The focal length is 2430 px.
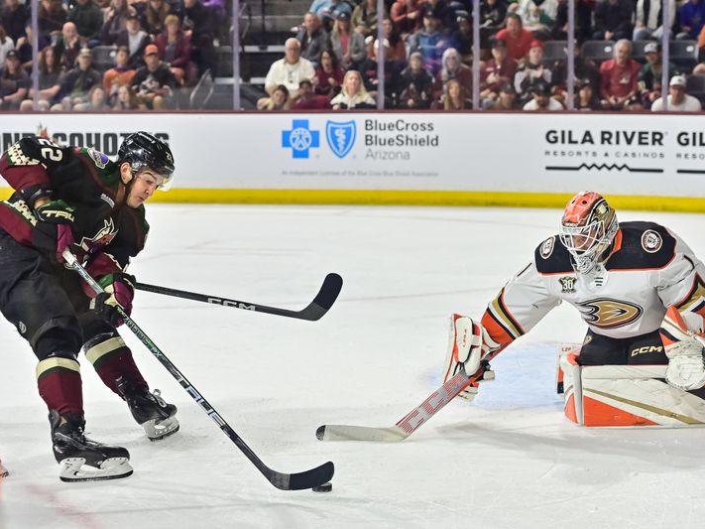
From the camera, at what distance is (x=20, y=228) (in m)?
6.63

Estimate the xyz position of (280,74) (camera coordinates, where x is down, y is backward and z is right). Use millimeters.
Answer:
(-1504, -19280, -575)

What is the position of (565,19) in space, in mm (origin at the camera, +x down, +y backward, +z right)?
(-1832, -18159, 1595)

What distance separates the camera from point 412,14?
19.1 m

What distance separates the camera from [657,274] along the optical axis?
6.94m

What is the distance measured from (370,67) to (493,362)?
34.2 feet

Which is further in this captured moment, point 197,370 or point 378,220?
point 378,220

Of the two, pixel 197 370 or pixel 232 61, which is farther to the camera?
pixel 232 61

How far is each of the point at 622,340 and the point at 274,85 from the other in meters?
12.1

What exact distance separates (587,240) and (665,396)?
568mm

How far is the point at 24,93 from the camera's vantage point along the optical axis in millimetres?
19480

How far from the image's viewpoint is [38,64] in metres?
19.4

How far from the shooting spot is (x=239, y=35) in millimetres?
19217

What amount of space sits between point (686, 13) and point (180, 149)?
4228 mm

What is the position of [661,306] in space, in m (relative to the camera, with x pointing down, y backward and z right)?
(0.12, -7.20, 0.92)

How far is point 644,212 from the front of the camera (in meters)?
17.7

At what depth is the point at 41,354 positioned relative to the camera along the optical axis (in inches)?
245

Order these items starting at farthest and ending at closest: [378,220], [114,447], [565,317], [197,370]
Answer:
[378,220] → [565,317] → [197,370] → [114,447]

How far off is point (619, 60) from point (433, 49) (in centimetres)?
155

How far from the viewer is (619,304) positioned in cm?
709

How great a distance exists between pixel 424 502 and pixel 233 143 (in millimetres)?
13623

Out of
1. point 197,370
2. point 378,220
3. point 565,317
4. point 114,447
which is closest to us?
point 114,447

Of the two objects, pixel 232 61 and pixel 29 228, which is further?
pixel 232 61
